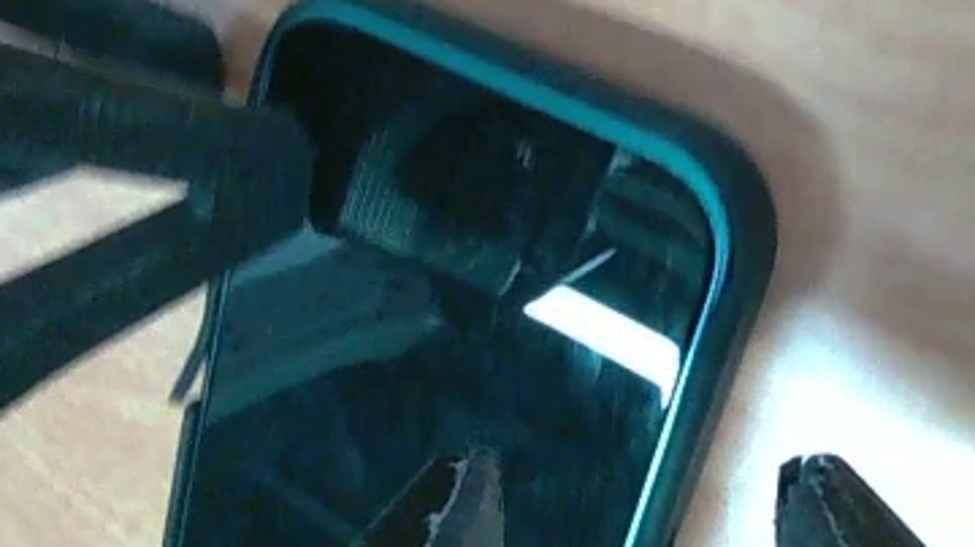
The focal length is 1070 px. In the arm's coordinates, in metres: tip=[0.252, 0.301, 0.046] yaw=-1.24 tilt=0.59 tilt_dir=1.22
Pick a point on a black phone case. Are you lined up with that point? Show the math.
Black phone case: pixel (678, 142)
Where the gripper would land: (781, 389)
Error right in the image ≈ -0.009 m
Error up in the image ≈ 0.030 m
Image right, in the arm's axes = (cos(yaw), sin(yaw)) = (cos(-1.24), sin(-1.24)) = (0.325, -0.946)
Image up, in the arm's axes = (-sin(yaw), cos(yaw)) = (0.946, 0.325)
Move = error right × image right + error up × image up = -0.009 × (0.325, -0.946) + 0.030 × (0.946, 0.325) = (0.025, 0.018) m
New position = tip + move = (0.252, 0.301) + (0.025, 0.018) = (0.277, 0.319) m
Distance to move = √(0.025² + 0.018²) = 0.031 m
Lined up (within 0.02 m)? 0.031 ≥ 0.02, so no
